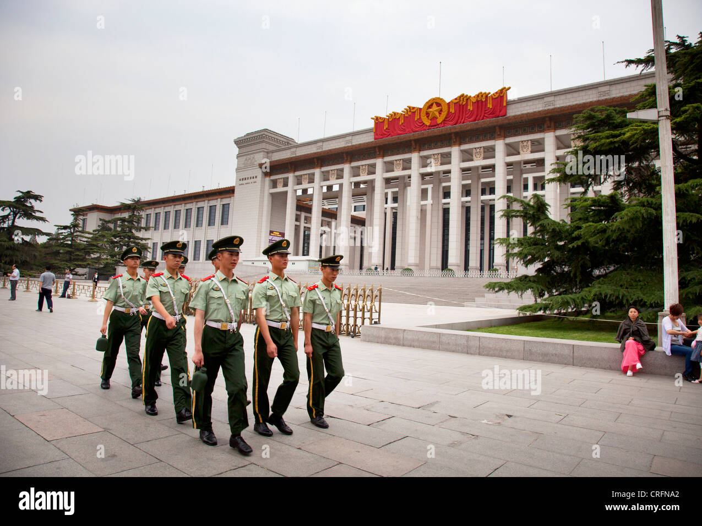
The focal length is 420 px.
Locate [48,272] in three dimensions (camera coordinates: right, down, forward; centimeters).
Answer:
(-1089, 35, 1519)

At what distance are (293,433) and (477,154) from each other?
35.5 metres

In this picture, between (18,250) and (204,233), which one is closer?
(18,250)

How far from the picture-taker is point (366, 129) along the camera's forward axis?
4188 centimetres

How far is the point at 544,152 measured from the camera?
32510 millimetres

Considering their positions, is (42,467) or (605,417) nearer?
(42,467)

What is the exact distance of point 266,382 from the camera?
4055 millimetres

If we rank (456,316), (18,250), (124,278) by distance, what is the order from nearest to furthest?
1. (124,278)
2. (456,316)
3. (18,250)

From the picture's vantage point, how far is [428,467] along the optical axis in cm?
330

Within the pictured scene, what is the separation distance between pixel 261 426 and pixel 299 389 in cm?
183

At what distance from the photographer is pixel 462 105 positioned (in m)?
35.5

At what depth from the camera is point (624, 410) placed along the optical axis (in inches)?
202

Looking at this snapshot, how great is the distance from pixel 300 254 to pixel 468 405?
55700mm

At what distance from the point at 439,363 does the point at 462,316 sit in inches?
352

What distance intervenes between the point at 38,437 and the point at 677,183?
14819 mm

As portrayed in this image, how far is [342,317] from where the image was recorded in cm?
1308

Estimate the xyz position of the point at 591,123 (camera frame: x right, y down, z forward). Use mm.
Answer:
(7221, -4191, 12746)

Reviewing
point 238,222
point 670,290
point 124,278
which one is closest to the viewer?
point 124,278

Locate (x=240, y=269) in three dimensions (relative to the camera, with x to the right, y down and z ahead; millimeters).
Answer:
(-11784, 732, 44975)

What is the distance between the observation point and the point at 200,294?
3.75m

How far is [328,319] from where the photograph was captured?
454 cm
